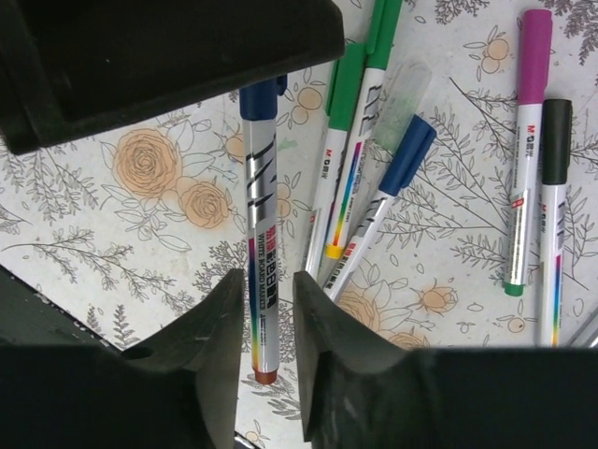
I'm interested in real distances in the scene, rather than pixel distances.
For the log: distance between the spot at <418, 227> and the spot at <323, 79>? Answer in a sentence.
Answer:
I'd say 0.095 m.
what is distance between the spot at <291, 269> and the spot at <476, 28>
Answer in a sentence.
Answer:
It's about 0.156 m.
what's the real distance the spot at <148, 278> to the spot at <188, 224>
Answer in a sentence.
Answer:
It's about 0.044 m.
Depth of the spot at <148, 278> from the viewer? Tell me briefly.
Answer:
Depth: 0.241 m.
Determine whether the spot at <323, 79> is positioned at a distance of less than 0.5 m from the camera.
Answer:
yes
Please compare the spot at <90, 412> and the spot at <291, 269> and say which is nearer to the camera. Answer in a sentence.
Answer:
The spot at <90, 412> is closest.
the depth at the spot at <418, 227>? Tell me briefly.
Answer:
Depth: 0.227 m.
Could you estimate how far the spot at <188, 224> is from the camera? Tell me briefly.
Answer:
Close to 0.232 m.
